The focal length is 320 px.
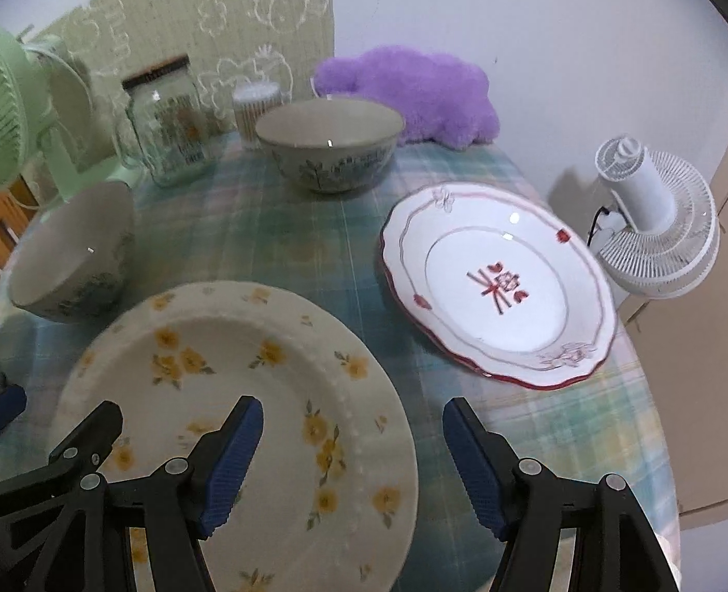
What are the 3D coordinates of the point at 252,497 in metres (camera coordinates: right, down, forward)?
(-0.054, 0.098, 0.127)

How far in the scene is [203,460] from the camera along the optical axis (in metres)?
0.070

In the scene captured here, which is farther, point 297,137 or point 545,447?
point 297,137

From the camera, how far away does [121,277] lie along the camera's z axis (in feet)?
0.584

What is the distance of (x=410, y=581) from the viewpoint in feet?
0.357

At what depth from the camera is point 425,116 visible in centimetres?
31.8

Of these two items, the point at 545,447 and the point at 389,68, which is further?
the point at 389,68

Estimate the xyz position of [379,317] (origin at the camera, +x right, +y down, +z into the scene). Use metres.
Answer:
(0.010, 0.014, 0.203)

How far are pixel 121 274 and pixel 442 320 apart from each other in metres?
0.213

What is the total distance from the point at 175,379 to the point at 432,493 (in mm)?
156

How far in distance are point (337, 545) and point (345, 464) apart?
37 mm

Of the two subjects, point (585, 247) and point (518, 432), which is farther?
point (585, 247)

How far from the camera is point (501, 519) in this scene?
0.057 meters

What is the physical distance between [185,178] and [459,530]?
1.251 ft

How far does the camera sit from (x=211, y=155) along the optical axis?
0.972 feet

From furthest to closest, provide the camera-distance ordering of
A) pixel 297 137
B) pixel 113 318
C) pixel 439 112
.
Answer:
pixel 439 112 > pixel 297 137 > pixel 113 318

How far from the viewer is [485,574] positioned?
0.109m

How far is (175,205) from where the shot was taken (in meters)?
0.274

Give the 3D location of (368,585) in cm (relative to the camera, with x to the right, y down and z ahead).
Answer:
(0.3, 11.2, 8.6)

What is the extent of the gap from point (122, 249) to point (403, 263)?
186 mm

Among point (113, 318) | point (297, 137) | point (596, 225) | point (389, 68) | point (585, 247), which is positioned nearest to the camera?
point (113, 318)

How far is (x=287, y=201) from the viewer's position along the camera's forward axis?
27.3 centimetres

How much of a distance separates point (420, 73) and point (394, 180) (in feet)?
0.461
